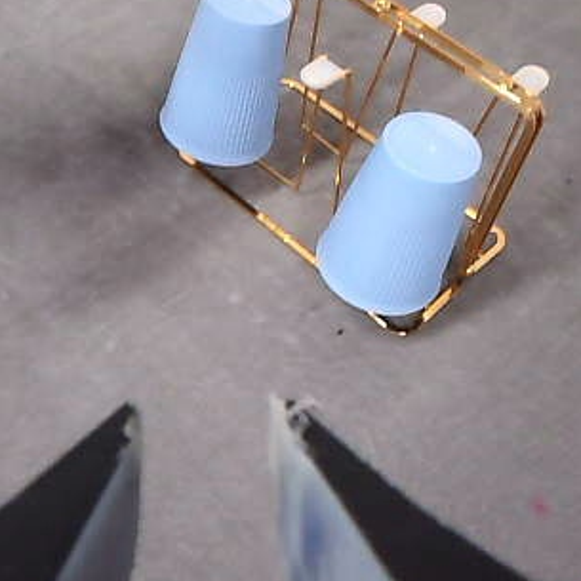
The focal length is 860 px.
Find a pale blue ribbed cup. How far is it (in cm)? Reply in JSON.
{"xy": [218, 117], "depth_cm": 54.8}
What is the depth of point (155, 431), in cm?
51.5
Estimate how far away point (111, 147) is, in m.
0.644
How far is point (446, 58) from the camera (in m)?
0.478
